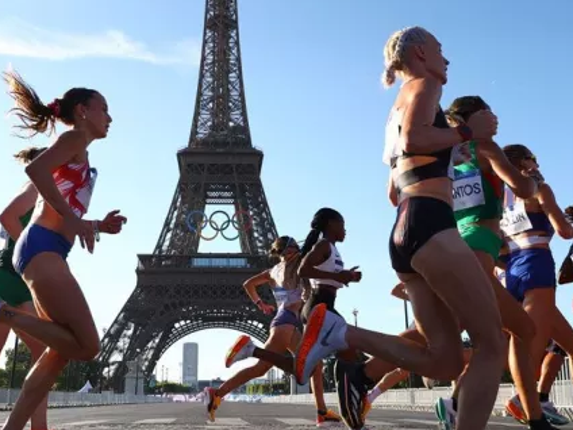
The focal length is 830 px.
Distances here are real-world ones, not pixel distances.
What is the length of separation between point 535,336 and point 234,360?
2.22 metres

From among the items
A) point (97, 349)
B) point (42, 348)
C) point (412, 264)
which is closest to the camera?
point (412, 264)

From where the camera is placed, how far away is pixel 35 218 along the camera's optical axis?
413 cm

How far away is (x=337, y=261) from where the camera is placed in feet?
23.3

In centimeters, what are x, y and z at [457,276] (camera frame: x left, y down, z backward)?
(-64, 23, -322)

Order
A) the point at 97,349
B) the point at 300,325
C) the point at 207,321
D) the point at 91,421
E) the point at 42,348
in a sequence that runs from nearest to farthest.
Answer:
the point at 97,349, the point at 42,348, the point at 300,325, the point at 91,421, the point at 207,321

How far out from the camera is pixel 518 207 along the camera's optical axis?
5.42 metres

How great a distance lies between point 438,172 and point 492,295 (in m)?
0.52

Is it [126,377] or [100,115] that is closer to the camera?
[100,115]

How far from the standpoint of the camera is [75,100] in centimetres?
431

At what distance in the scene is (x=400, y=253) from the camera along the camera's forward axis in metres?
3.41

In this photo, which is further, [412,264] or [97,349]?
[97,349]

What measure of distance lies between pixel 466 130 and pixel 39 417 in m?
3.26

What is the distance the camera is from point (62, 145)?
158 inches

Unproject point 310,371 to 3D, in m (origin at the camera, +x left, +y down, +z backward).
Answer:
(-0.10, 0.68, -3.72)

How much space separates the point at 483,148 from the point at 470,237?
0.63 m

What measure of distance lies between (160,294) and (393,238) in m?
44.5

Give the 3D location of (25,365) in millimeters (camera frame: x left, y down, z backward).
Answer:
(20247, 11663, -63867)

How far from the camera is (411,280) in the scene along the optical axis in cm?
358

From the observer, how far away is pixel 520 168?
208 inches

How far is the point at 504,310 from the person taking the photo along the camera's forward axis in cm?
434

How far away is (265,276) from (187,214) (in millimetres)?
42659

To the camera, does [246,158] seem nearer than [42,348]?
No
